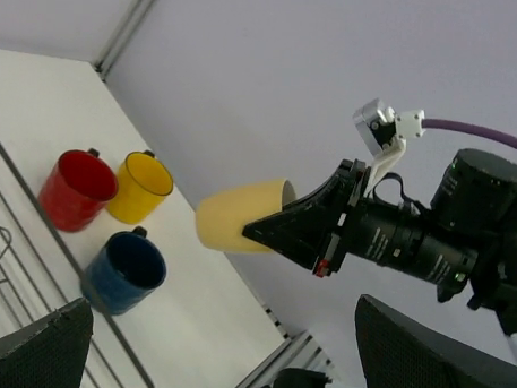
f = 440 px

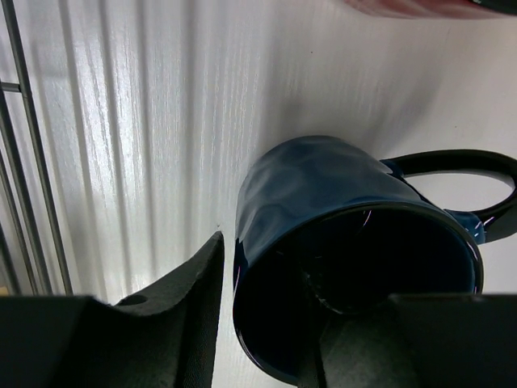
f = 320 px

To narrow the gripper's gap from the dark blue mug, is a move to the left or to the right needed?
right
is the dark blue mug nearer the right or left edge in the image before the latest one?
left
